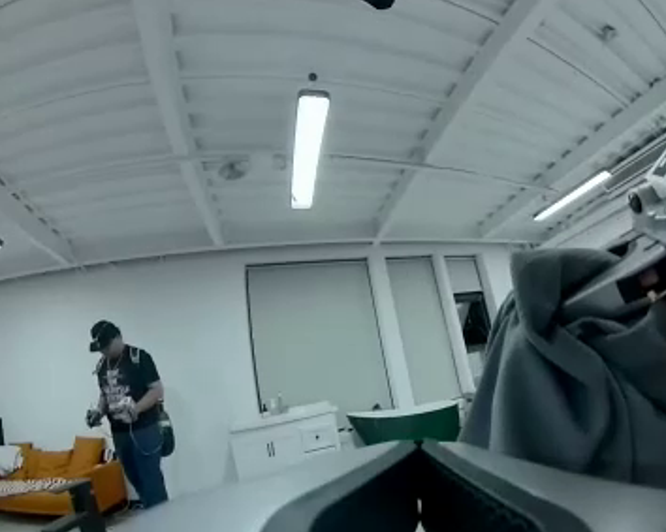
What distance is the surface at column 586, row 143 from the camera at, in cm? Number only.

214.3

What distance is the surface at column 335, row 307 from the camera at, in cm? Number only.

363.9

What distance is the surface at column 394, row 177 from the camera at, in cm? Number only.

286.0

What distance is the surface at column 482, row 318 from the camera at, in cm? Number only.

399.2

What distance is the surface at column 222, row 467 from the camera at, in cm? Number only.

269.2

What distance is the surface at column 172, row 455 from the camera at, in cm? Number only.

265.6

